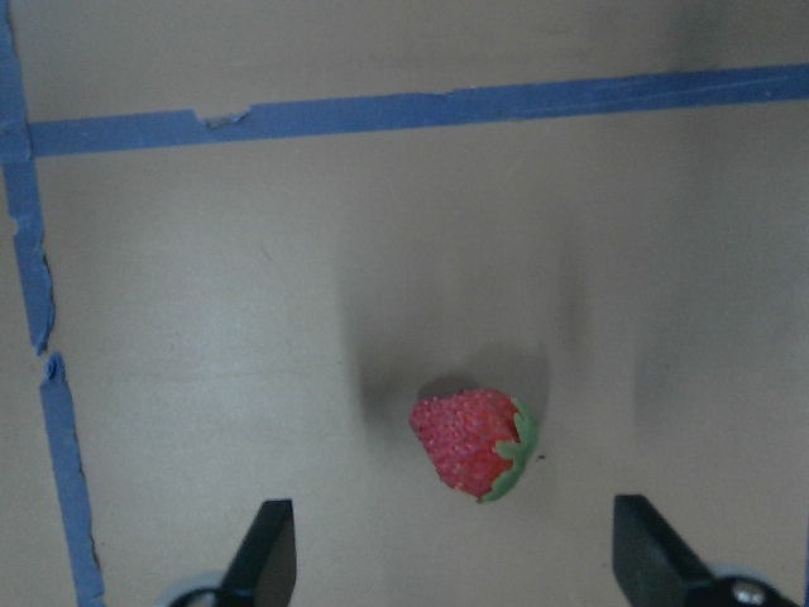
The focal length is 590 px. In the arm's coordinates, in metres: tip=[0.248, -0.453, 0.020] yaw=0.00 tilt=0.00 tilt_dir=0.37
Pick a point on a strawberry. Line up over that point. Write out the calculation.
Strawberry: at (478, 433)
Going straight down, the gripper lands at: (444, 474)
Gap right in the image ≈ 0.008 m
Gap up in the image ≈ 0.022 m
Image right, in the arm's axes = (cos(yaw), sin(yaw)) = (cos(0.00), sin(0.00)) = (1.000, 0.000)
Image up, in the arm's axes = (-sin(yaw), cos(yaw)) = (0.000, 1.000)
Move = gap right * image right + gap up * image up = 0.008 * (1.000, 0.000) + 0.022 * (0.000, 1.000) = (0.008, 0.022) m
Goal = tip + move = (0.248, -0.453) + (0.008, 0.022) = (0.256, -0.431) m
Length of the move = sqrt(0.008^2 + 0.022^2) = 0.023 m
Lined up to begin with (within 0.02 m)? 0.023 >= 0.02, so no
